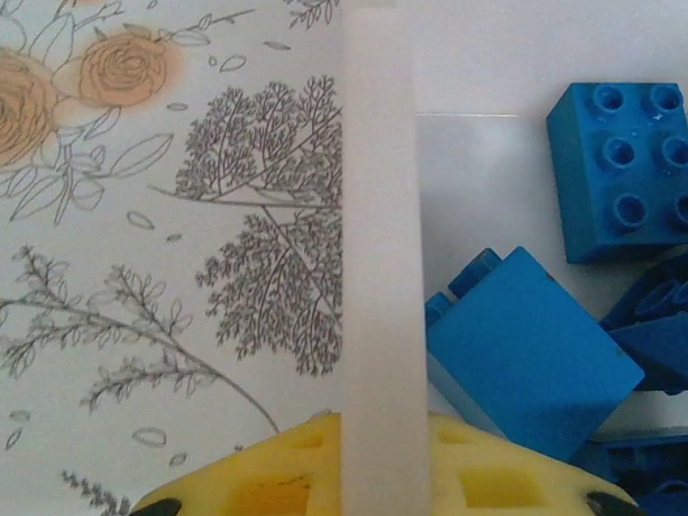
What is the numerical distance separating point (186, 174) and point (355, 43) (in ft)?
0.298

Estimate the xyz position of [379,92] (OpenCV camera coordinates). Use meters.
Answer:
(0.005, -0.024, 0.074)

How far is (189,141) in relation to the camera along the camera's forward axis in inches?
6.12

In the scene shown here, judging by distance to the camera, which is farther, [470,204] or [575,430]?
[470,204]

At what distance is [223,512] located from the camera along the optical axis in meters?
0.066

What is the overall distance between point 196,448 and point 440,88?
0.393 ft

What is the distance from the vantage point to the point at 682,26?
12.3 centimetres

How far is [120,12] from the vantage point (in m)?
0.167

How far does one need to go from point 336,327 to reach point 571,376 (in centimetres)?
6.2

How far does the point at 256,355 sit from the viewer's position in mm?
139

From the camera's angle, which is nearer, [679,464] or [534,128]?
[679,464]

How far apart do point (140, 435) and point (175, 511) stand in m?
0.079

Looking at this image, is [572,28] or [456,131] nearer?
[572,28]

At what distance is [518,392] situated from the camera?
105 mm

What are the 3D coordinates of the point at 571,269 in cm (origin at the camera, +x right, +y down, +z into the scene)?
(6.5, 0.3, 14.3)

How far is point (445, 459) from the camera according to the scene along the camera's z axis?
2.84 inches

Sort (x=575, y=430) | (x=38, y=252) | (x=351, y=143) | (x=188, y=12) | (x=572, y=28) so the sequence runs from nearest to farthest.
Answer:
(x=351, y=143), (x=575, y=430), (x=572, y=28), (x=38, y=252), (x=188, y=12)

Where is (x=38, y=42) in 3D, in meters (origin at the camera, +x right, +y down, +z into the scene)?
(-0.096, -0.068, 0.164)

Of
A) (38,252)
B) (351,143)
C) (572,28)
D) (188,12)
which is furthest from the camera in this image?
(188,12)

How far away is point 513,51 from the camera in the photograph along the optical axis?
0.439 ft

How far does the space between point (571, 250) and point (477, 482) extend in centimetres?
9.1

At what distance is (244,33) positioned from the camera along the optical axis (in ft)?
0.543

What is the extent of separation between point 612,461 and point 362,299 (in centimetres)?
8.5
